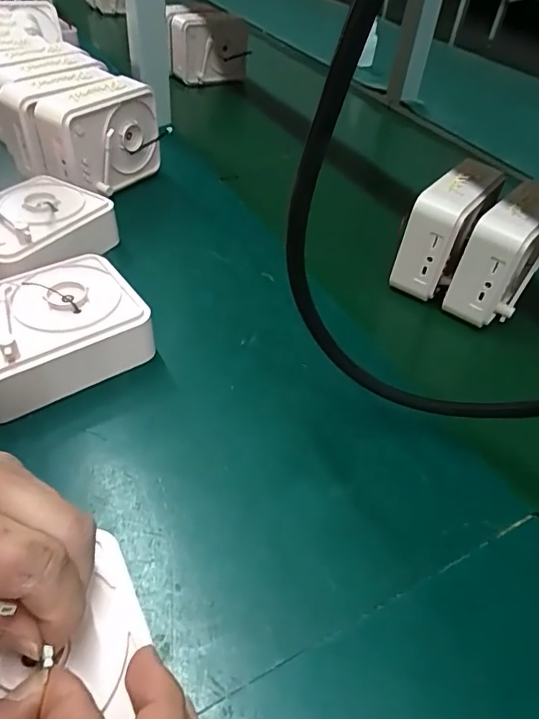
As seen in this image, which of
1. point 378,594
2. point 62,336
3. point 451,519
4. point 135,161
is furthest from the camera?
point 135,161

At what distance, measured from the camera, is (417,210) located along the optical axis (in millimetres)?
424

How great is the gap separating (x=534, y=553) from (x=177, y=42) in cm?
91.8

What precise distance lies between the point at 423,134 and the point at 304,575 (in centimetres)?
79.0

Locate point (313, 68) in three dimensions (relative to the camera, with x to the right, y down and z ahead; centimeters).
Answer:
(9.3, -60.9, 105.1)

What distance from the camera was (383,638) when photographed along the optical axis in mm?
255

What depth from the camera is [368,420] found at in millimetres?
349

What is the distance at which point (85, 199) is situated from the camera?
46.6 centimetres

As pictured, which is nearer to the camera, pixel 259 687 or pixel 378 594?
pixel 259 687

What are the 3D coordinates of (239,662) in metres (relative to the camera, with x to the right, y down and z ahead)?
(-0.015, 0.147, 0.244)

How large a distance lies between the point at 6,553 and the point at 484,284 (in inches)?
15.24

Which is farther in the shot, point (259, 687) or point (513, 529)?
point (513, 529)

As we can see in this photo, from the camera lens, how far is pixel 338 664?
24.6 cm

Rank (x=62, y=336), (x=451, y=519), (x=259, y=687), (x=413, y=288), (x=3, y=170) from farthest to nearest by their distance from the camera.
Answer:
1. (x=3, y=170)
2. (x=413, y=288)
3. (x=62, y=336)
4. (x=451, y=519)
5. (x=259, y=687)

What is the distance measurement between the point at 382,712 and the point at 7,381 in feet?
0.896

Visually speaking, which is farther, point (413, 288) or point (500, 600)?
point (413, 288)

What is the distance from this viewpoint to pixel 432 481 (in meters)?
0.315

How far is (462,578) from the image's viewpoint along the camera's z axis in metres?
0.279

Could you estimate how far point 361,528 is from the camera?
296mm

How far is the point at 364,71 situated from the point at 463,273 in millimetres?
694

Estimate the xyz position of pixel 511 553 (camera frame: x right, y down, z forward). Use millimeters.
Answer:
(141, 114, 293)

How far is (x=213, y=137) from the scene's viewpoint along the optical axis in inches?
32.75

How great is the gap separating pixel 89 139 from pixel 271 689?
48.9cm
